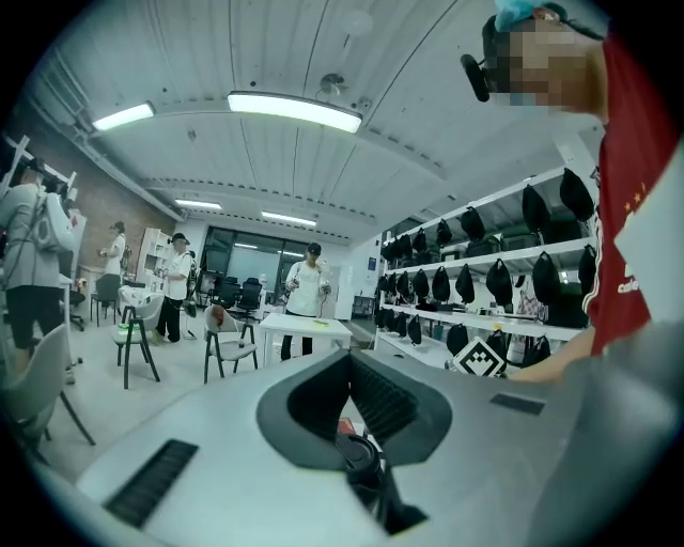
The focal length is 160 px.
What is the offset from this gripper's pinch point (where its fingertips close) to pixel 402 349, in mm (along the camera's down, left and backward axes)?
(722, -551, -1344)

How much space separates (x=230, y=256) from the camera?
412.5 cm

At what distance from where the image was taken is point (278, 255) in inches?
177.54

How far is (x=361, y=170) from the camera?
216.5cm

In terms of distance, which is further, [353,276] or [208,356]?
[353,276]

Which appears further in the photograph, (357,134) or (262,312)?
(262,312)

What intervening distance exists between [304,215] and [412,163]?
280.8cm

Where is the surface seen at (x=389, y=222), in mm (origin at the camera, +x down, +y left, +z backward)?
(-1021, -919, -3237)

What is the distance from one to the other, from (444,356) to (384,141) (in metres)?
2.28

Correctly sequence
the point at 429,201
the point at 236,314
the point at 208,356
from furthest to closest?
the point at 236,314, the point at 429,201, the point at 208,356

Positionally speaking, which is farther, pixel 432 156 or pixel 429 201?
pixel 429 201

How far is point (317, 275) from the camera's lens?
6.495 feet

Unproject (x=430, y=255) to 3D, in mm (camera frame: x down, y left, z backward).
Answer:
(-164, -885, -1575)

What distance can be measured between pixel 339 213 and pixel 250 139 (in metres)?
2.15

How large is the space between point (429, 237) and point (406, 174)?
3.910 feet

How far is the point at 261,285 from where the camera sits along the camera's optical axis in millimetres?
3971

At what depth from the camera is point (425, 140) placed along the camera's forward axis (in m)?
1.45

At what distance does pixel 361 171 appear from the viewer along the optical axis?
218.8cm

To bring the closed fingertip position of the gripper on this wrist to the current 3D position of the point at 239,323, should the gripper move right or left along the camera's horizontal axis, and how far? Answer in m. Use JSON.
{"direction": "left", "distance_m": 1.145}

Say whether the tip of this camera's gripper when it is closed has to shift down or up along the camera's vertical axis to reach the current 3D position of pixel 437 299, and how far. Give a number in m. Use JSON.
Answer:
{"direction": "down", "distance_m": 0.171}

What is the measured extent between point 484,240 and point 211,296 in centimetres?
526.2

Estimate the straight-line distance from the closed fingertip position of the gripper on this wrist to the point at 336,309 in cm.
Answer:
464.1

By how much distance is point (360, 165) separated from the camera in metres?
2.06

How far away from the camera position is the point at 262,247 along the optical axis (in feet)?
14.45

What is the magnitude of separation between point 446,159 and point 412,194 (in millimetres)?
936

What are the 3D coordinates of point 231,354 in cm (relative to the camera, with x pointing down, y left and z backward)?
(72.2, 99.4, -114.5)

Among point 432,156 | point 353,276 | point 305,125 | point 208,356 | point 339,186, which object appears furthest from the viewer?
point 353,276
